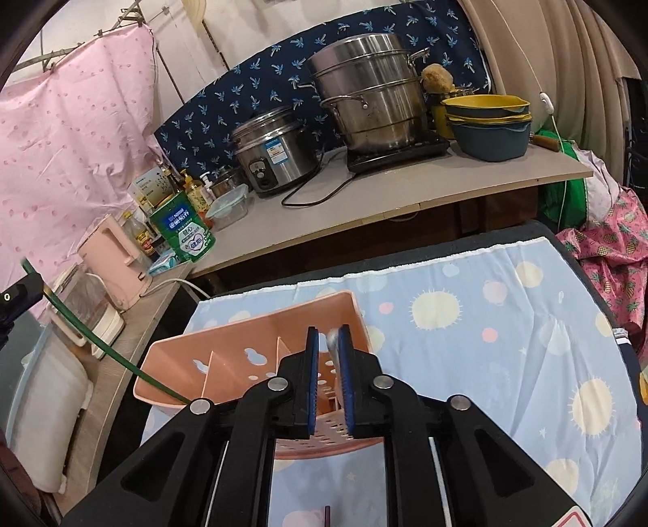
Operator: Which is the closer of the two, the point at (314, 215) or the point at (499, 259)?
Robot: the point at (499, 259)
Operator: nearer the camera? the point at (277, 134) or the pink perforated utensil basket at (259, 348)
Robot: the pink perforated utensil basket at (259, 348)
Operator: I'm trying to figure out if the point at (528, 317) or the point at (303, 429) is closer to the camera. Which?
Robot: the point at (303, 429)
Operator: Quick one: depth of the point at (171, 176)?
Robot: 87.2 centimetres
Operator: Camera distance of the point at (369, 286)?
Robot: 35.1 centimetres
